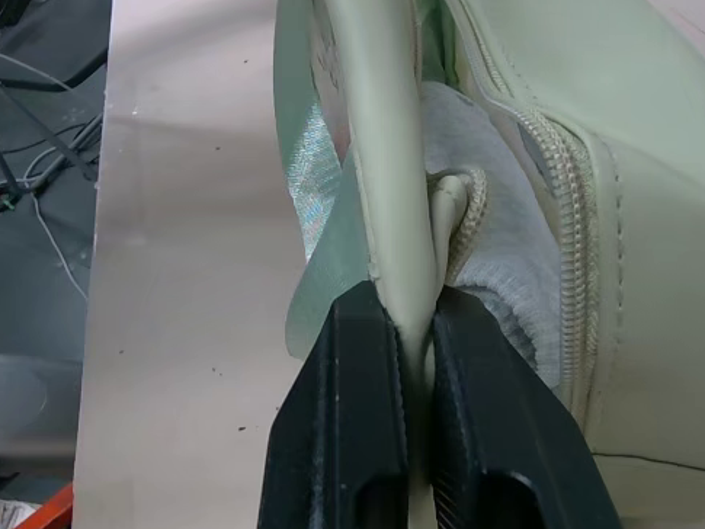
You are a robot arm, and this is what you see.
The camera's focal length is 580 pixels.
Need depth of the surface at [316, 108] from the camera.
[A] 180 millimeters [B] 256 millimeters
[A] 180 millimeters
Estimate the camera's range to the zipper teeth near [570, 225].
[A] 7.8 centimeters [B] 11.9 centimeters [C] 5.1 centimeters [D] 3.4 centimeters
[A] 7.8 centimeters
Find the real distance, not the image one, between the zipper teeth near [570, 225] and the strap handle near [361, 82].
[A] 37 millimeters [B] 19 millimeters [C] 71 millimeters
[A] 37 millimeters
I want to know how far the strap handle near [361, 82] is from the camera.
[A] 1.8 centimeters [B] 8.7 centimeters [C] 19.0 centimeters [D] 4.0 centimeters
[B] 8.7 centimeters
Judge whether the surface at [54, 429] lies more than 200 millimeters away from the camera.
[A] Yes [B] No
[A] Yes
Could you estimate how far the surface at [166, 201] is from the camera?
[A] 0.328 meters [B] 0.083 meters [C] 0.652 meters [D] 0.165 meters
[A] 0.328 meters
